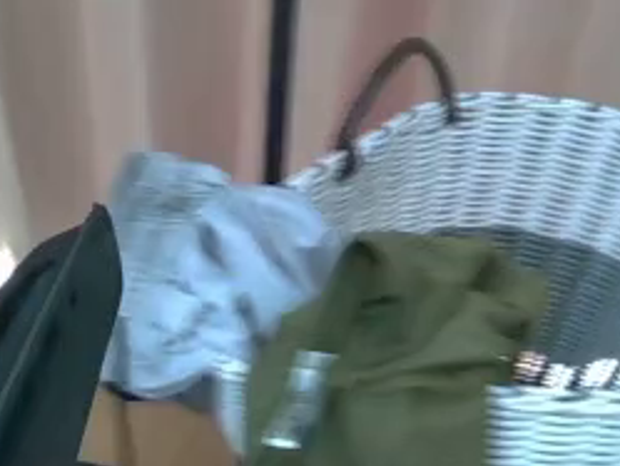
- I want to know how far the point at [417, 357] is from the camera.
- 40.7cm
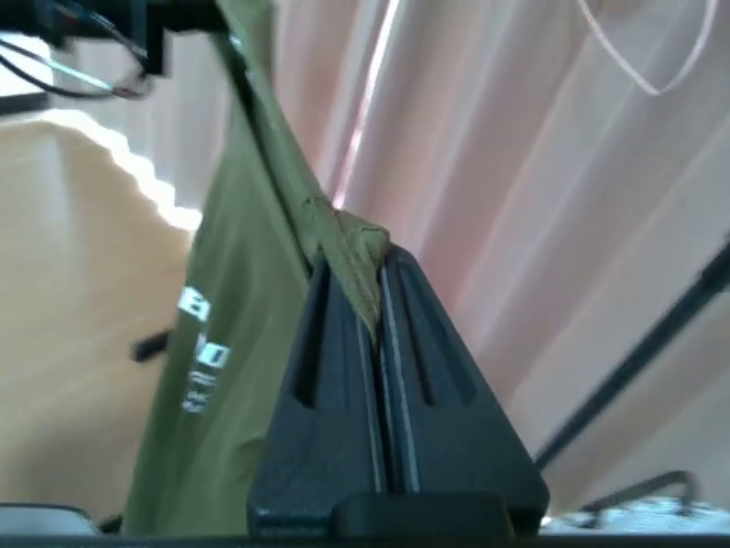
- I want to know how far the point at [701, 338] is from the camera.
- 68.9cm
